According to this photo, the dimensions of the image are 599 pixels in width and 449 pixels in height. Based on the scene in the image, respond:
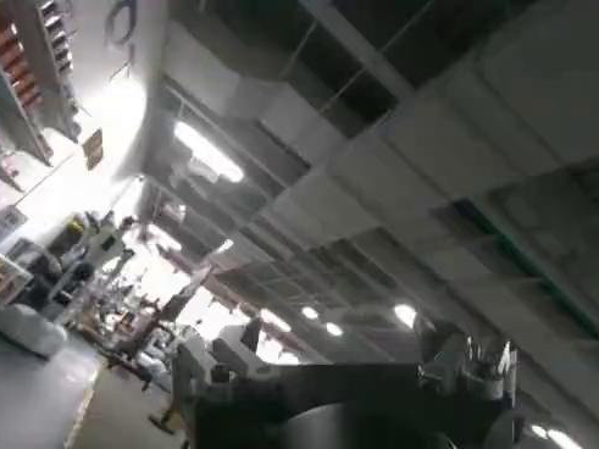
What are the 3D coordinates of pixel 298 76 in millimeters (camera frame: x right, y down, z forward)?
(-7, -1710, 4620)

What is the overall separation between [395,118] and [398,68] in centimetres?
57.9

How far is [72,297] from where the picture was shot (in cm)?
416.3

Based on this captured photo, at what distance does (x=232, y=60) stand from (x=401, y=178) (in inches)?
94.59

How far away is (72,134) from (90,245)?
3.721ft

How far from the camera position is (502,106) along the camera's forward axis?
2.724 metres

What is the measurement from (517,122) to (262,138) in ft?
12.816

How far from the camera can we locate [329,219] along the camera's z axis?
18.929 ft

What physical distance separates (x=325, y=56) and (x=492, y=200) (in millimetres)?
2323

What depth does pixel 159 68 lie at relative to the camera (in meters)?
5.630

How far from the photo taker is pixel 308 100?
4.598m

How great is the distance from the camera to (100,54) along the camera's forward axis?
396.4cm

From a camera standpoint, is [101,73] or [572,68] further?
[101,73]

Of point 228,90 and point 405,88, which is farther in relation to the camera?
point 228,90

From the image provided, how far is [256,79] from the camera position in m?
4.698

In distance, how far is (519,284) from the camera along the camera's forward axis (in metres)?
5.045

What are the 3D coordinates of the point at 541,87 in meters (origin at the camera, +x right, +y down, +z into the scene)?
(1.544, -0.876, 2.450)

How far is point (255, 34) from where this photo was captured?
466.2 centimetres

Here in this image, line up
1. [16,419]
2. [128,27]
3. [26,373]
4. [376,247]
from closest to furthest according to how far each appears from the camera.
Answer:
[16,419] < [26,373] < [128,27] < [376,247]

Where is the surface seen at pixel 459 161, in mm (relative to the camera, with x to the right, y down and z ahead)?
(1384, -541, 3366)

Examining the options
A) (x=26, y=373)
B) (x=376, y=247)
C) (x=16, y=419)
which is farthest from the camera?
(x=376, y=247)

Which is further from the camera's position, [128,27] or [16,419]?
[128,27]

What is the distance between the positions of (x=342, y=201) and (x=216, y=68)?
2249 millimetres
